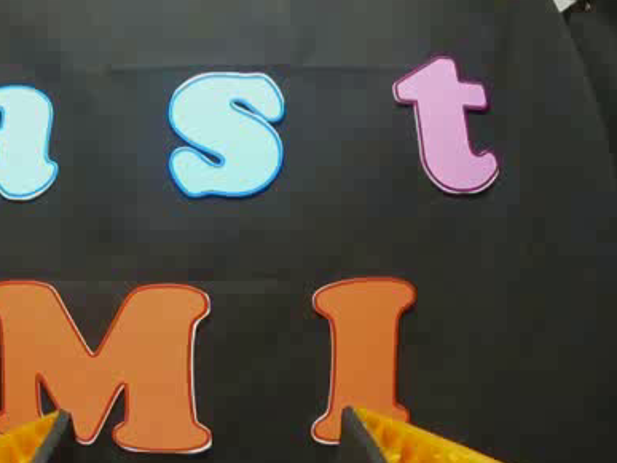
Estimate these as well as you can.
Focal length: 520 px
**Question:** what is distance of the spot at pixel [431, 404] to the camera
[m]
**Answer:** 0.746 m.

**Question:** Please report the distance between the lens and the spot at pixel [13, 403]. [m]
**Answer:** 0.652 m.

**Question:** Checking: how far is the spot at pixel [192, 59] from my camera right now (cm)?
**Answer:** 83.8 cm.

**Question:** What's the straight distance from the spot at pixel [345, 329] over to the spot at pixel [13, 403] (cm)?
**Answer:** 51.2 cm.

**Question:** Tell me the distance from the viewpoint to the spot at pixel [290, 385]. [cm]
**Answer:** 72.2 cm.

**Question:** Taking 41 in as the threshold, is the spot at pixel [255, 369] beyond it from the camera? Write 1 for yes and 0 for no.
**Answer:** 0

